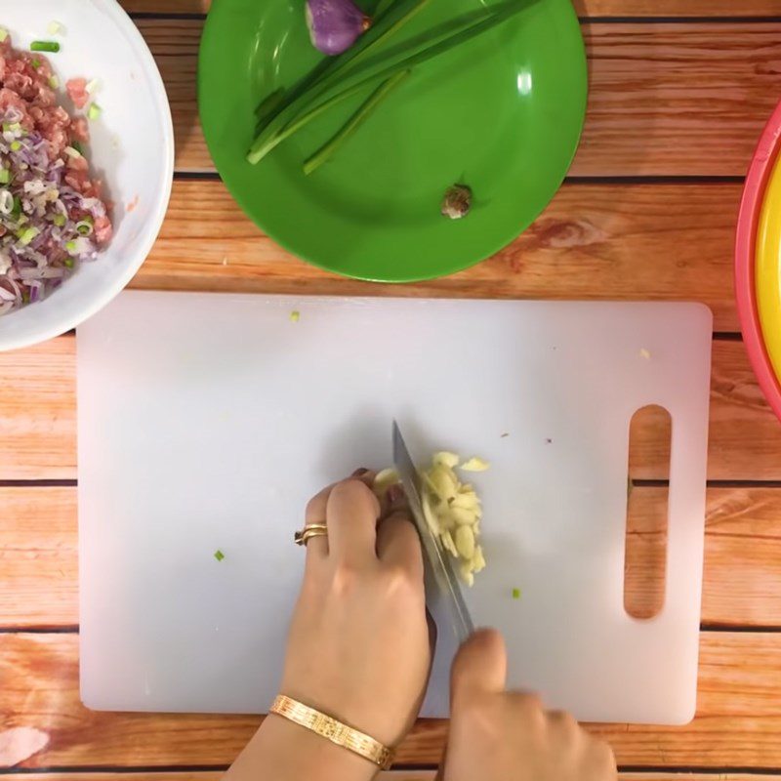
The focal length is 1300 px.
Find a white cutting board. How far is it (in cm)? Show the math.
Pixel: (326, 414)
Opposite edges: (82, 487), (702, 482)
Span in pixels = √((702 - 82)² + (487 - 482)²) = 620 px
True span ≈ 32.1 cm
Distance from the camera = focal length · true span / span in pixels = 1300 · 32.1 / 620 = 67.3 cm
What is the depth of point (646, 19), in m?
0.650
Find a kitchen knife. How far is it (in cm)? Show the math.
Pixel: (431, 542)
Opposite edges: (393, 421), (466, 637)
Span in pixels = √((466 - 393)² + (637 - 421)²) = 228 px
True span ≈ 11.5 cm
Distance from the camera = focal length · true span / span in pixels = 1300 · 11.5 / 228 = 65.6 cm
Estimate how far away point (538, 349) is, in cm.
66.6
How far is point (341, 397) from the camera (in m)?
0.669
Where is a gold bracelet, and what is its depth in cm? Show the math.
Pixel: (334, 731)
Opposite edges: (274, 700), (392, 760)
Span in pixels = √((392 - 274)² + (760 - 700)²) = 132 px
True span ≈ 6.4 cm
Distance from the camera = focal length · true span / span in pixels = 1300 · 6.4 / 132 = 63.0 cm
